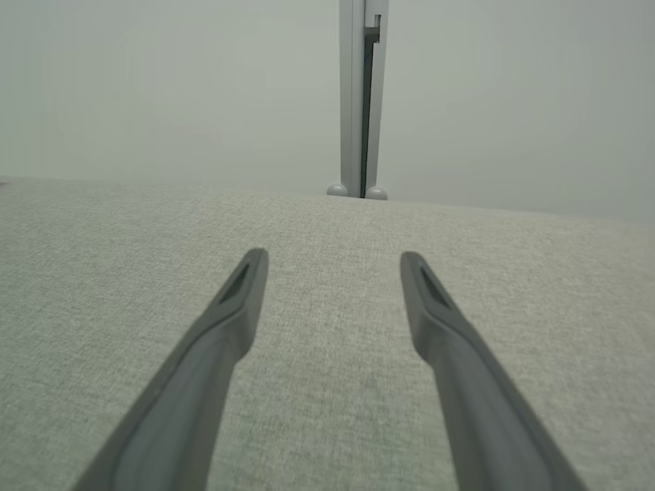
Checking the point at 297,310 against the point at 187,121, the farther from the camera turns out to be the point at 187,121.
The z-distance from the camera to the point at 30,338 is 163 mm.
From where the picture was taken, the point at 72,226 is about 261 mm away.
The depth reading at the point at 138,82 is 582 mm.
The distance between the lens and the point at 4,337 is 164 mm.
